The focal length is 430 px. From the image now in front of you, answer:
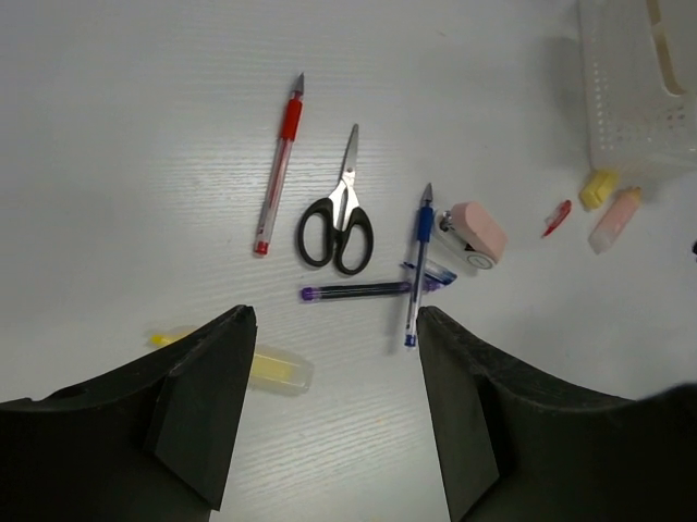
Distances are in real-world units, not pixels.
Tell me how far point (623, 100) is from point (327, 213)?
312mm

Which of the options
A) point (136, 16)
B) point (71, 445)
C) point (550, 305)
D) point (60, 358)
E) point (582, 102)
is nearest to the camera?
point (71, 445)

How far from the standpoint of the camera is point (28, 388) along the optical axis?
22.4 centimetres

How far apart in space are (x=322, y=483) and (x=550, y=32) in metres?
0.481

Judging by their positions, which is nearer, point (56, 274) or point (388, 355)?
point (56, 274)

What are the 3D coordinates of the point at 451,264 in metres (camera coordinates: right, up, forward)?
(0.083, 0.002, 0.356)

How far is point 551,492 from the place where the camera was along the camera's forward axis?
56 mm

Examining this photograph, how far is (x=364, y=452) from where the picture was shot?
306mm

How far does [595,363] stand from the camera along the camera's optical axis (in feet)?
1.392

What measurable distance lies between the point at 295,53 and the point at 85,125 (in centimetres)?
15.1

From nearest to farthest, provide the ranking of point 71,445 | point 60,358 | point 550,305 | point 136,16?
point 71,445
point 60,358
point 136,16
point 550,305

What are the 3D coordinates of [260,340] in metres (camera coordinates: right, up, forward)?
(-0.060, -0.049, 0.280)

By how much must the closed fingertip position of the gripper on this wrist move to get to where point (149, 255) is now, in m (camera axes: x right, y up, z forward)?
(-0.116, 0.024, 0.106)

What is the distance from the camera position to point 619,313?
0.448 meters

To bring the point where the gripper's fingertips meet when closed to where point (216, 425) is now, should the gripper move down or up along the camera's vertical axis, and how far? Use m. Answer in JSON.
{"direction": "down", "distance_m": 0.024}

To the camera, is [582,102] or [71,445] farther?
[582,102]

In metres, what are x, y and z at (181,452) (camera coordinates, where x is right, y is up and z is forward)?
(-0.035, -0.038, 0.087)

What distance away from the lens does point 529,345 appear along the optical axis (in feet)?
1.270

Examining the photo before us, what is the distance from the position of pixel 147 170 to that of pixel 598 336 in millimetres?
433

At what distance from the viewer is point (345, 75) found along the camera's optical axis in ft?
1.076

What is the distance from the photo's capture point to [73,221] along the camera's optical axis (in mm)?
240

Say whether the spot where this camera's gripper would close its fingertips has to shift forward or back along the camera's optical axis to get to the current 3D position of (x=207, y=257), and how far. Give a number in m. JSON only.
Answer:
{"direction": "forward", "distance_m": 0.121}

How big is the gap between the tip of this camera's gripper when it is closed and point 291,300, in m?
0.147

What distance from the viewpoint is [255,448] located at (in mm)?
272

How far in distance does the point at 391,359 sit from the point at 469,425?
0.791 feet

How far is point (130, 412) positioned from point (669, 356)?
0.580m

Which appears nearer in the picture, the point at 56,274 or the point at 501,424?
the point at 501,424
